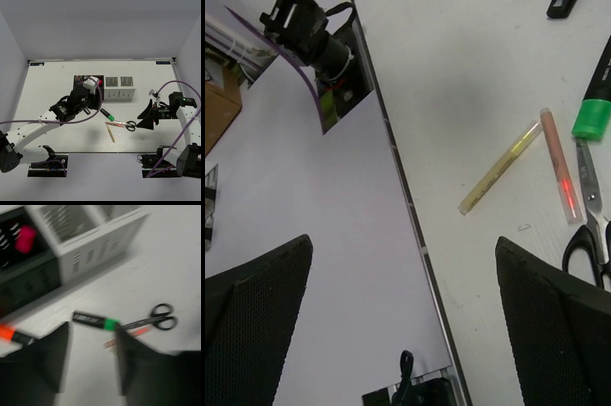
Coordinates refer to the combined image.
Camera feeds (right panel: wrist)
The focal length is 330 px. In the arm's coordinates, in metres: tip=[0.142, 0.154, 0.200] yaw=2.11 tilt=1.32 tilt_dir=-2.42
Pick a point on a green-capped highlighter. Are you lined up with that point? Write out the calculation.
Green-capped highlighter: at (602, 84)
Where the gripper would land, going straight down: (533, 291)
Gap right in the image ~ 0.090 m
Gap up in the image ~ 0.173 m
Image right, in the arm's axes = (cos(yaw), sin(yaw)) = (cos(2.11), sin(2.11)) = (-0.513, 0.858)
Image up, in the arm's axes = (-sin(yaw), cos(yaw)) = (-0.858, -0.513)
Move = gap right * image right + gap up * image up = 0.090 * (-0.513, 0.858) + 0.173 * (-0.858, -0.513) = (-0.195, -0.012) m
Goal = tip + move = (0.142, 0.154) + (-0.195, -0.012) = (-0.053, 0.142) m
Distance to move = sqrt((-0.195)**2 + (-0.012)**2) = 0.195 m
Lined up (within 0.02 m)? 0.195 >= 0.02, so no
